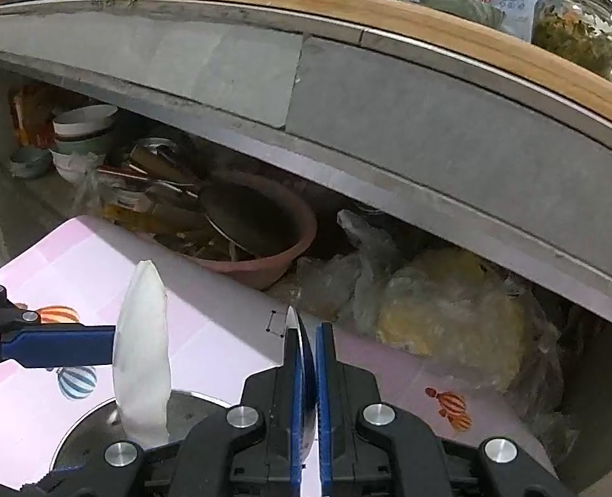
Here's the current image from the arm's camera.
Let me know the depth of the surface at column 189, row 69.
roughly 237 millimetres
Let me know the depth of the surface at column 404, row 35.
roughly 177 millimetres
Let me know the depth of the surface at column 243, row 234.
roughly 578 millimetres
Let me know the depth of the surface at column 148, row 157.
roughly 633 millimetres
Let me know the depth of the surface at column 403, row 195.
roughly 204 millimetres
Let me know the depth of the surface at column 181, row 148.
roughly 696 millimetres
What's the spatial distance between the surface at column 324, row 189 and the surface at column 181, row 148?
roughly 284 millimetres
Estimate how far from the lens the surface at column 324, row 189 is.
roughly 754 millimetres
